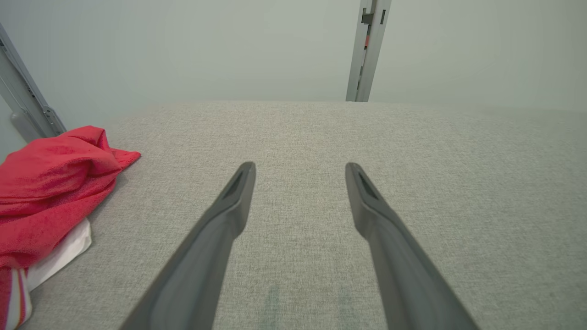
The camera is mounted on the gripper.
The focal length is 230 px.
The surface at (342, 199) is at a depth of 22 centimetres.
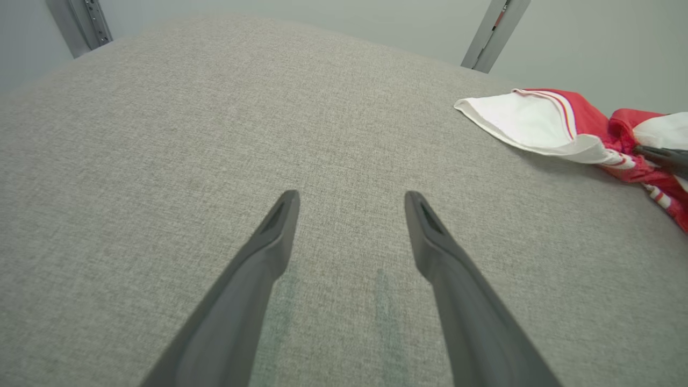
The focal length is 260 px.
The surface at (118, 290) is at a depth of 11 centimetres.
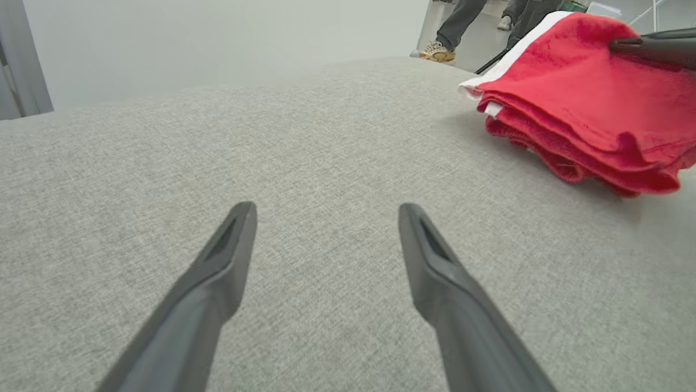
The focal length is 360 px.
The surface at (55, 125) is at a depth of 22 centimetres.
